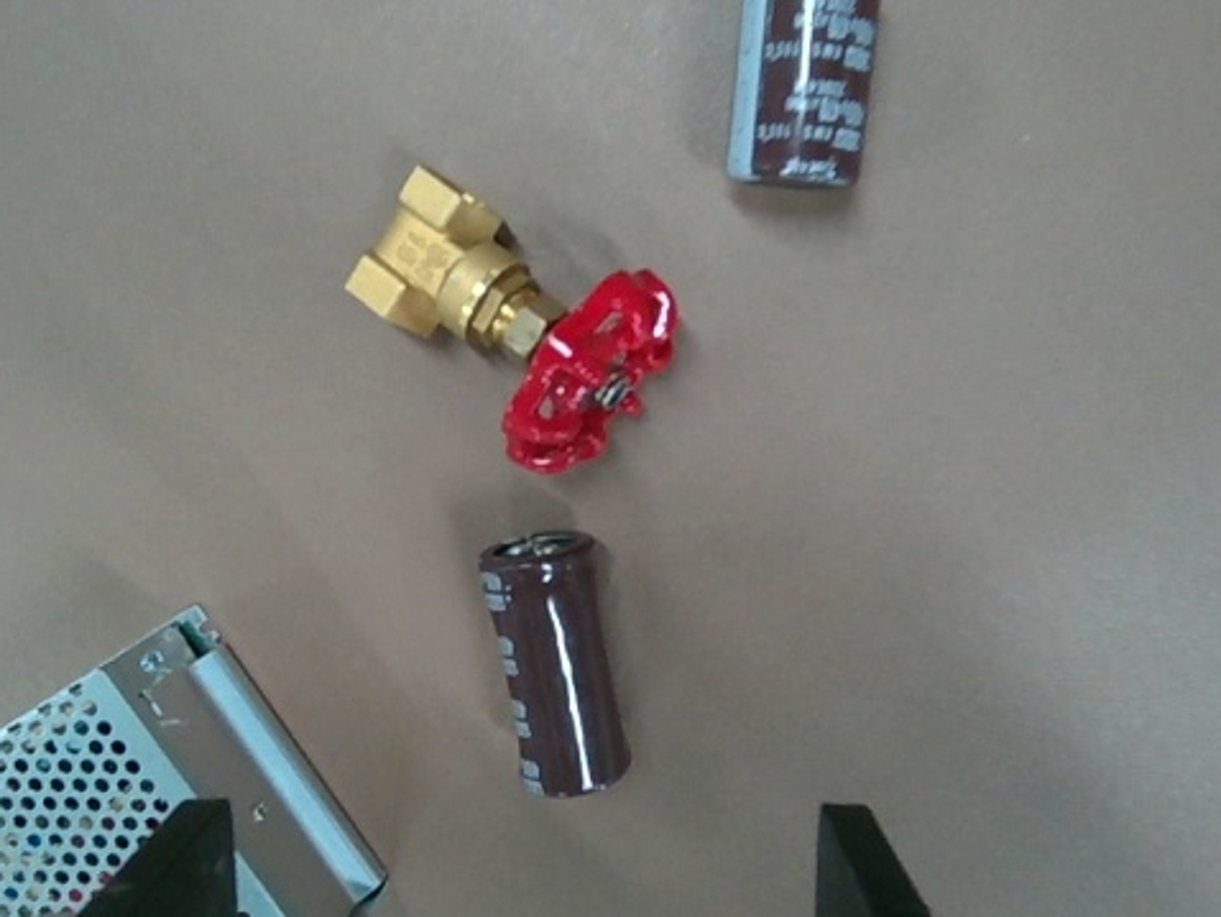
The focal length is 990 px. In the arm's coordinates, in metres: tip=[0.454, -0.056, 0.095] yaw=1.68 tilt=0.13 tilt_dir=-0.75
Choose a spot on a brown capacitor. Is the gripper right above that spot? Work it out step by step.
Brown capacitor: at (555, 662)
Spot straight below the gripper: (576, 686)
Offset right in the picture ≈ -0.005 m
Offset up in the picture ≈ 0.006 m
Picture right, in the arm's axes = (cos(yaw), sin(yaw)) = (cos(1.68), sin(1.68)) = (-0.109, 0.994)
Picture up, in the arm's axes = (-sin(yaw), cos(yaw)) = (-0.994, -0.109)
Move = offset right · picture right + offset up · picture up = -0.005 · (-0.109, 0.994) + 0.006 · (-0.994, -0.109) = (-0.005, -0.006) m
New position = tip + move = (0.454, -0.056) + (-0.005, -0.006) = (0.449, -0.062) m
Distance to move = √((-0.005)² + (-0.006)²) = 0.008 m
Lined up (within 0.02 m)? 0.008 < 0.02, so yes
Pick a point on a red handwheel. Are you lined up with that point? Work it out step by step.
Red handwheel: at (591, 369)
Spot straight below the gripper: (576, 686)
Offset right in the picture ≈ 0.006 m
Offset up in the picture ≈ 0.077 m
Picture right, in the arm's axes = (cos(yaw), sin(yaw)) = (cos(1.68), sin(1.68)) = (-0.109, 0.994)
Picture up, in the arm's axes = (-sin(yaw), cos(yaw)) = (-0.994, -0.109)
Move = offset right · picture right + offset up · picture up = 0.006 · (-0.109, 0.994) + 0.077 · (-0.994, -0.109) = (-0.077, -0.002) m
New position = tip + move = (0.454, -0.056) + (-0.077, -0.002) = (0.377, -0.058) m
Distance to move = √((-0.077)² + (-0.002)²) = 0.077 m
Lined up (within 0.02 m)? 0.077 ≥ 0.02, so no
